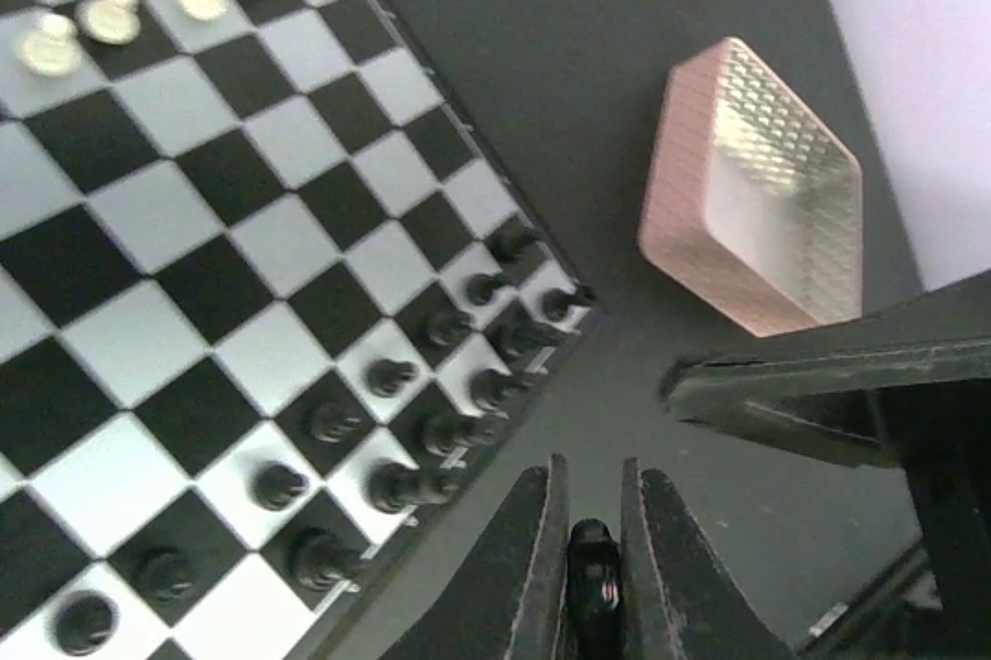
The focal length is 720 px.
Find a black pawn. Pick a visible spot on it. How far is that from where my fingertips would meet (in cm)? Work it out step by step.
Where the fingertips would meet: at (596, 505), depth ≈ 9.6 cm
Black pawn: at (83, 627), depth ≈ 20.4 cm
Forward = object depth - fingertip depth = 20.4 - 9.6 = 10.8 cm
Right of the fingertips ≈ -14.6 cm
Down from the fingertips ≈ 7.3 cm
Total distance = sqrt(forward^2 + right^2 + down^2) = sqrt(10.8^2 + (-14.6)^2 + 7.3^2) = 19.6 cm
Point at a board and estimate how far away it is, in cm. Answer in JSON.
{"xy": [251, 203], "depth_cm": 27.5}
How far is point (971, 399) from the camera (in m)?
0.143
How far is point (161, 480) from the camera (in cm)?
23.0
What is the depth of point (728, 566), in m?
0.424
